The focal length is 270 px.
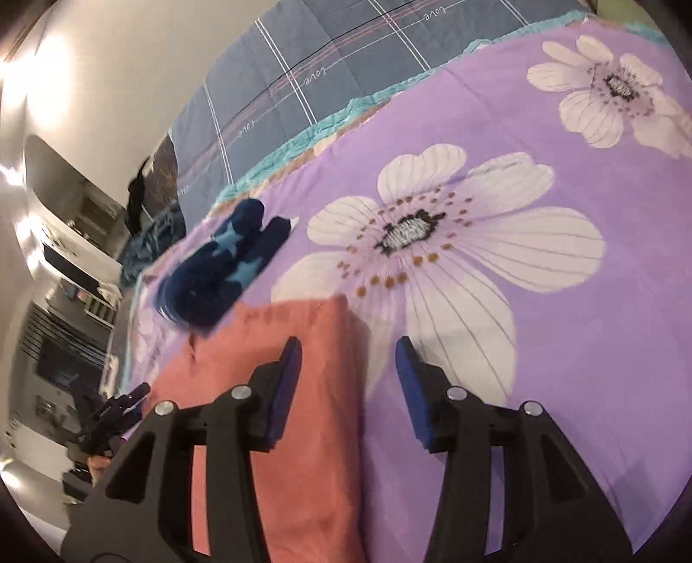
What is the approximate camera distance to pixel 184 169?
0.801m

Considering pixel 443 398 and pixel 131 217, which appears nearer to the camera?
pixel 443 398

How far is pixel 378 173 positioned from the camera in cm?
26.7

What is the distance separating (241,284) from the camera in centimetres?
32.1

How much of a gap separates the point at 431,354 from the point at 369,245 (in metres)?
0.101

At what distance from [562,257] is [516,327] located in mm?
46

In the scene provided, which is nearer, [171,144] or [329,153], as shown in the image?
[329,153]

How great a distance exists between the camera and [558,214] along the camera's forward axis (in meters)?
0.115

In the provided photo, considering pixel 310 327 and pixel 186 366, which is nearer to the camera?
pixel 310 327

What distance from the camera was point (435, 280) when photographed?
135mm

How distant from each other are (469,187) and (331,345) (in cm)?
15.0

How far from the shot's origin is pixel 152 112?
0.825m

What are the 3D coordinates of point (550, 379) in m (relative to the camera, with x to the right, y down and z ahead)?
(0.079, 0.041, 0.075)

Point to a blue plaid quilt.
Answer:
(325, 65)

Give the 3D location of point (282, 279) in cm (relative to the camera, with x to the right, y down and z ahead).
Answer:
(-5.7, 0.4, 22.8)

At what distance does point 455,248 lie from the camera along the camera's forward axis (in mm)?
143

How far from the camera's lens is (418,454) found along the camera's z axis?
9.0cm

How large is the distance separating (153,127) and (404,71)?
1.176 meters
